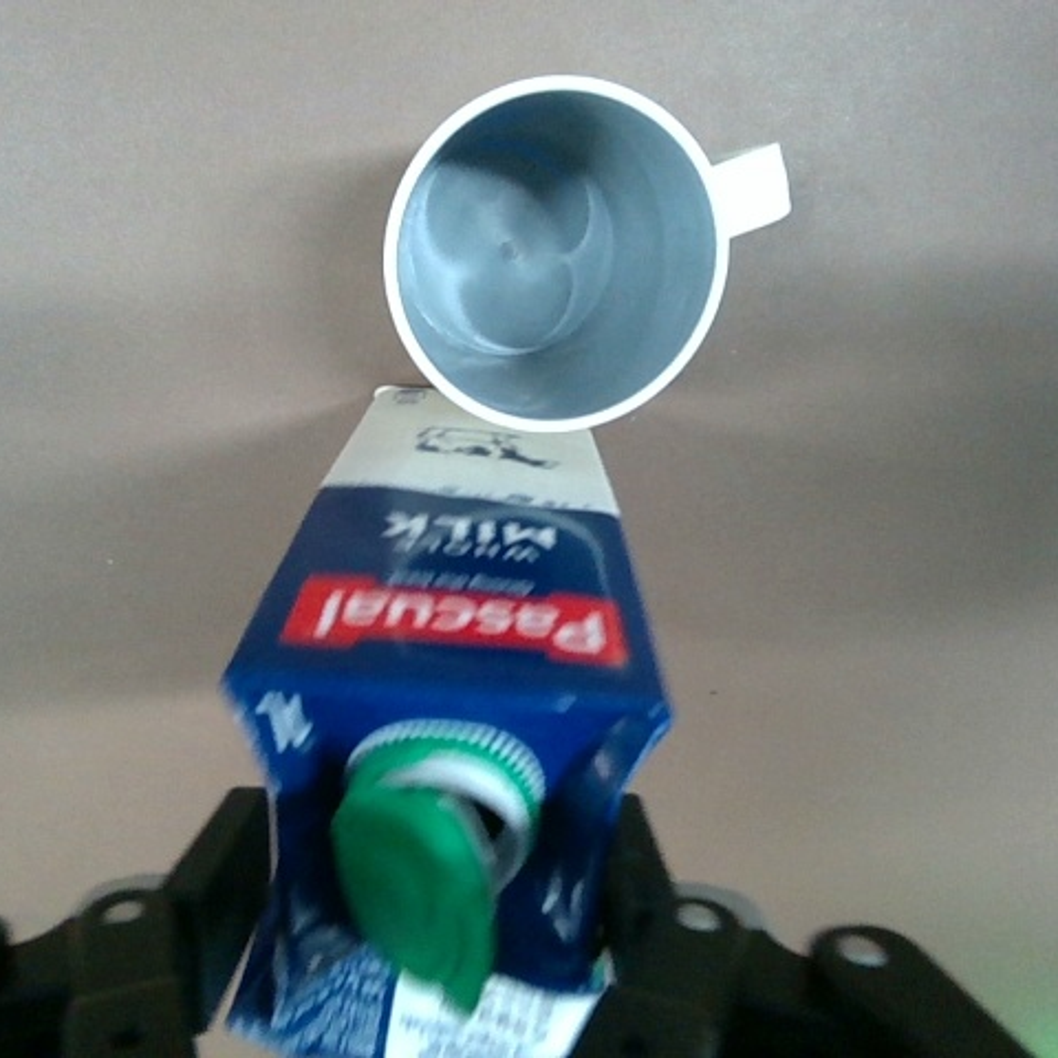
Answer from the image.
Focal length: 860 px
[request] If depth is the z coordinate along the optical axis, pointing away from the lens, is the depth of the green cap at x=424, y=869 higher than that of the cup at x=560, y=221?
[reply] no
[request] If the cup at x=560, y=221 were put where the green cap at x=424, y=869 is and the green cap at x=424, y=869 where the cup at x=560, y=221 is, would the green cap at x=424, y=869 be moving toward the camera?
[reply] no
